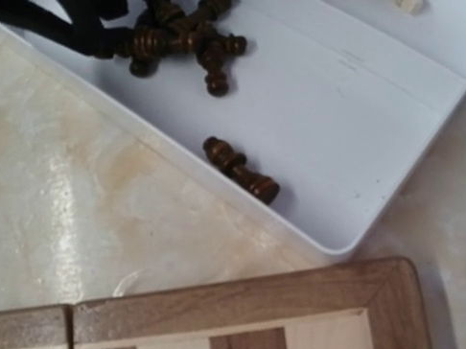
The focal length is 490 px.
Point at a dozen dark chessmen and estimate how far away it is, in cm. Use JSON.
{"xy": [164, 33], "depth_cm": 24.2}
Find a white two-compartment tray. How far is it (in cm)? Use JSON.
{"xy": [347, 86], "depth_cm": 24.2}
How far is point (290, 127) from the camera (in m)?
0.238
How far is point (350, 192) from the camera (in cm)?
22.5
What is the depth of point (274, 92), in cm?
24.5
